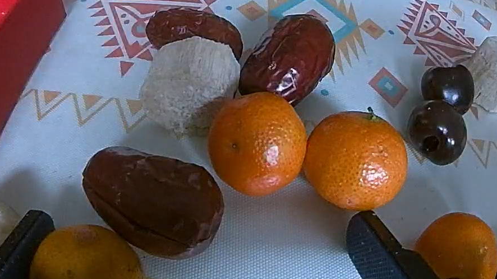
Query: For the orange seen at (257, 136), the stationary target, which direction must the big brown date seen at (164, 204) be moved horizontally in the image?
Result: right
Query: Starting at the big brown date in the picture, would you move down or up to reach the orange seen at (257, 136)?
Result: up
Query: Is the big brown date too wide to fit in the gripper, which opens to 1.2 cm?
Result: yes
